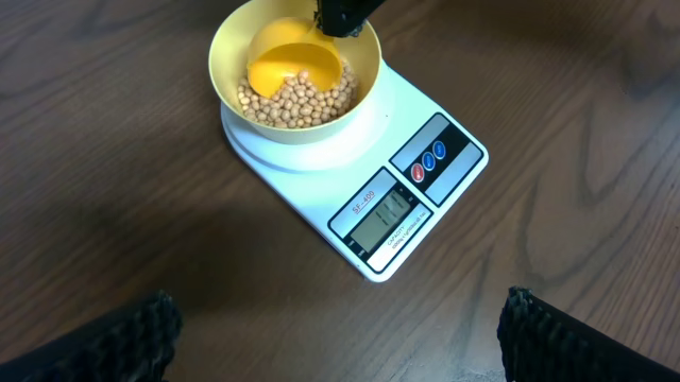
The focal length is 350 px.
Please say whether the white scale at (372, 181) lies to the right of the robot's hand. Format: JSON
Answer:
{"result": true}
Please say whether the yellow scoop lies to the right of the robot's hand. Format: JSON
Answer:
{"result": false}
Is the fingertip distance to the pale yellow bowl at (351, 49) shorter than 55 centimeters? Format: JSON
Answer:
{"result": true}
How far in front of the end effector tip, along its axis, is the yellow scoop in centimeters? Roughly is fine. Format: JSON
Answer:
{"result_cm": 18}
